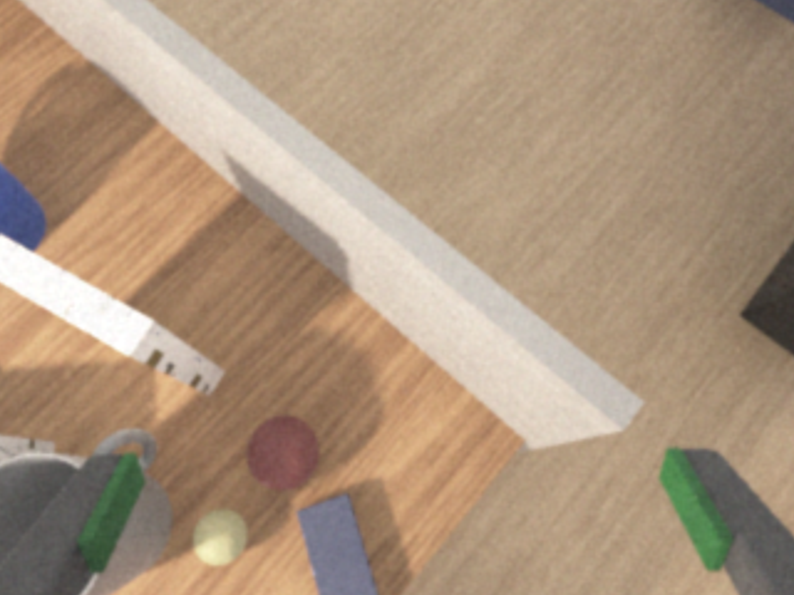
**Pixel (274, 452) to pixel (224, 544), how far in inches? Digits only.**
3.0

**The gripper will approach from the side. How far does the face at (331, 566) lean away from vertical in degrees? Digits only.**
90

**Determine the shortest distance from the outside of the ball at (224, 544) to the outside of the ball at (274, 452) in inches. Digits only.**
1.1

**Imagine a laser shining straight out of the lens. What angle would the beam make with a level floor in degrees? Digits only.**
73

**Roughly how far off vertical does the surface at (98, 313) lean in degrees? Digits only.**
90

